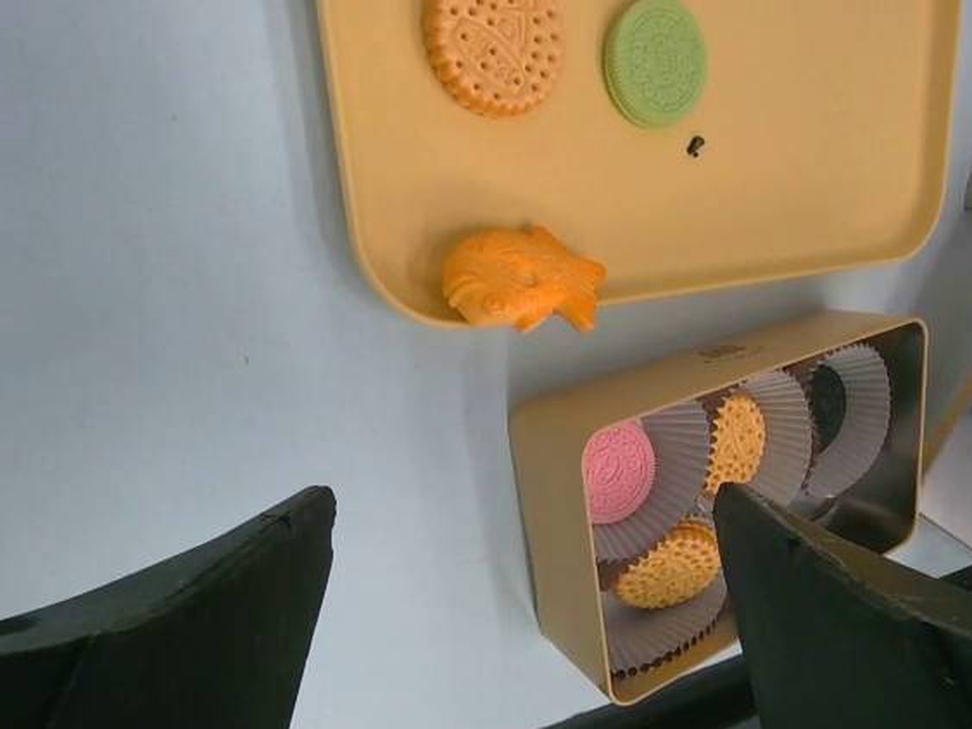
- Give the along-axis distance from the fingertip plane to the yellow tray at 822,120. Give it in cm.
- approx. 21.9 cm
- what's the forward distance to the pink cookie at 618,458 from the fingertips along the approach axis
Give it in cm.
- approx. 7.3 cm
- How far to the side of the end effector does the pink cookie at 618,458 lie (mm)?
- right 36 mm
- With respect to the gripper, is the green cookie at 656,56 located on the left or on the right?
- right
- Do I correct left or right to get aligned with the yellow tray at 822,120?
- right
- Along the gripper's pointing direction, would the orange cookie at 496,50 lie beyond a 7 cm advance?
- yes
